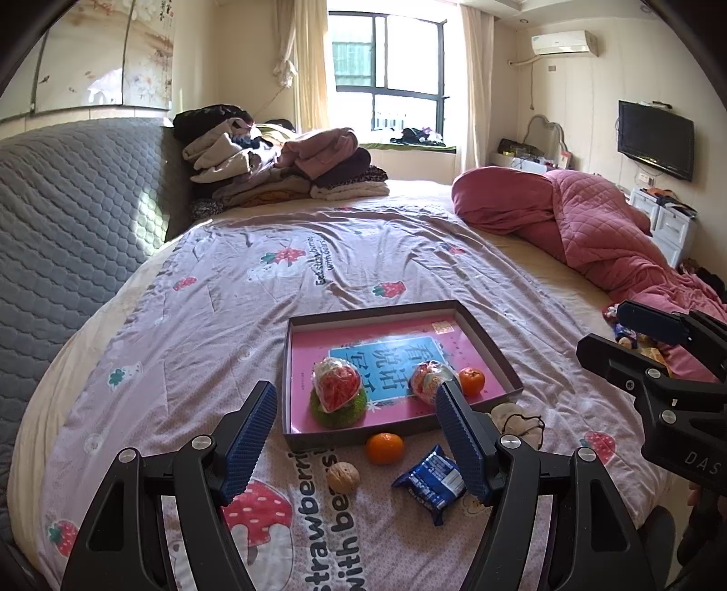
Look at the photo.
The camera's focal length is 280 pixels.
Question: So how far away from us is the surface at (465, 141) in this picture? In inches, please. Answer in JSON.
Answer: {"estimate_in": 95.0}

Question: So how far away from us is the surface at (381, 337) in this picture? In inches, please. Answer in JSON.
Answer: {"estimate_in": 17.8}

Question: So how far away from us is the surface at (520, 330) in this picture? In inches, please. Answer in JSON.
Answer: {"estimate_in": 17.3}

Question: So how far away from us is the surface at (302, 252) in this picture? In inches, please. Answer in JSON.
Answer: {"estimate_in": 27.9}

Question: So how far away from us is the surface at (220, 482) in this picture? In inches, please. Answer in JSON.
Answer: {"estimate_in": 2.4}

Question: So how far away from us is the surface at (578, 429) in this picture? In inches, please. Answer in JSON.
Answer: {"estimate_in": 10.6}

